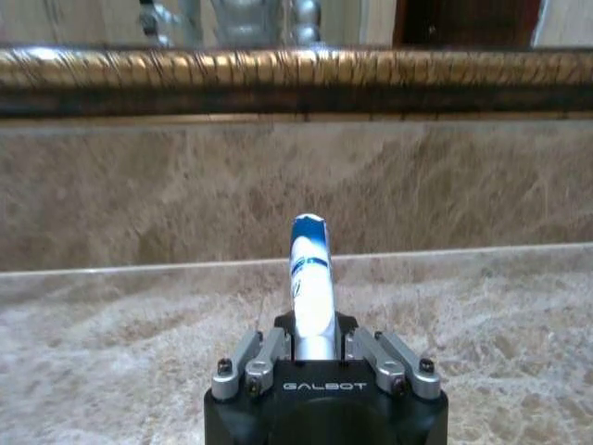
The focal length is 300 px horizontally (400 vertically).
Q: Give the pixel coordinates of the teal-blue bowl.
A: I don't see a teal-blue bowl.
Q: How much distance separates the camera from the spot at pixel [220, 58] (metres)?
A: 0.291 m.
